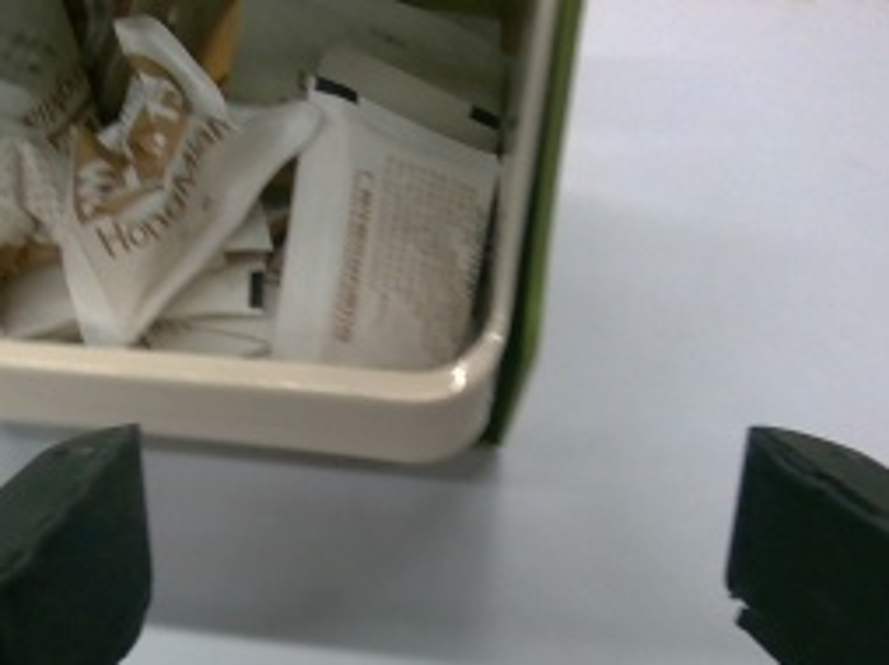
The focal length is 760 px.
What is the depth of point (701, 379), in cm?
20.4
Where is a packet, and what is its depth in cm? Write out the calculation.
Position in the image: (173, 169)
Edge pixels: (81, 322), (212, 83)
Size in pixels = √((212 - 81)² + (322 - 83)²) = 273 px
Physical size ≈ 5.4 cm
Depth = focal length · physical size / size in pixels = 760 · 5.4 / 273 = 15.0 cm
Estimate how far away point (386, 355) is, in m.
0.136
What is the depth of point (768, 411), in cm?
19.7
